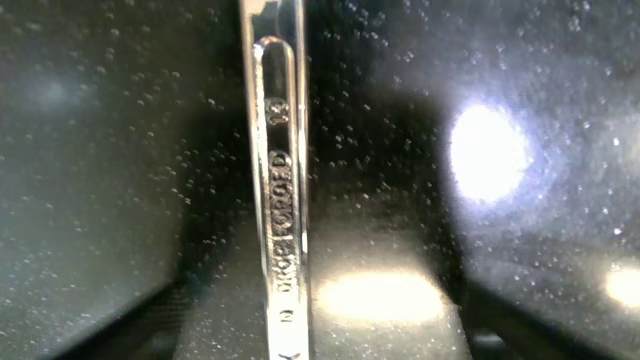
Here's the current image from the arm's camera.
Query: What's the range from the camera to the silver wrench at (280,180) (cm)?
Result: 7.8cm.
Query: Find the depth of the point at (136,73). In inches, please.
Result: 2.7in.
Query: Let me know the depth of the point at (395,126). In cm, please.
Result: 7.3cm.
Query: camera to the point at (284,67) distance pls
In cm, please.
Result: 6.8cm.
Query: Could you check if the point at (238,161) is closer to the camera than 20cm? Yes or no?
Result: Yes.
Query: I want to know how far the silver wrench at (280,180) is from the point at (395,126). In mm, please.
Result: 30mm.
